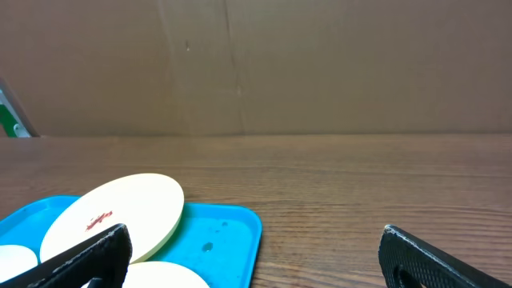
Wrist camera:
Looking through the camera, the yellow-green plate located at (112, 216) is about 0.385 m away.
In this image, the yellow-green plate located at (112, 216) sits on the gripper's left.
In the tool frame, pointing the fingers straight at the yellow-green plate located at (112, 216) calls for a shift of 0.213 m to the left and 0.189 m down.
